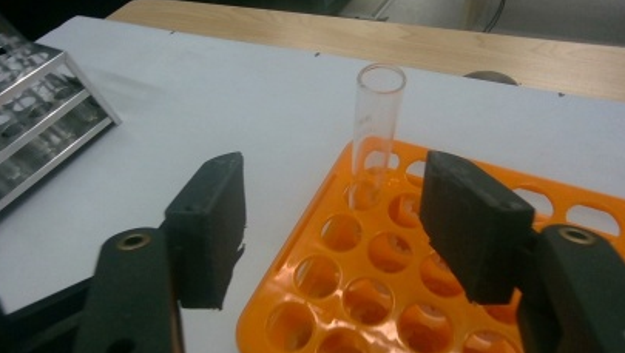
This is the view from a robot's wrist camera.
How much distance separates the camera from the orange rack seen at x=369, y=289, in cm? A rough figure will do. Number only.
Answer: 13
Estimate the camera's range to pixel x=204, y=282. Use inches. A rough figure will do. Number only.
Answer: 3
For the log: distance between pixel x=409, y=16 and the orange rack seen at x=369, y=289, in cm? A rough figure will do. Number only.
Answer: 177
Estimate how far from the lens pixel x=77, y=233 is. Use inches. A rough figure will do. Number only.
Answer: 9
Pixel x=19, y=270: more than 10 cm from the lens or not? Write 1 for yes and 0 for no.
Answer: 1
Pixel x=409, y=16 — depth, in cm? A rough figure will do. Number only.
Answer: 163
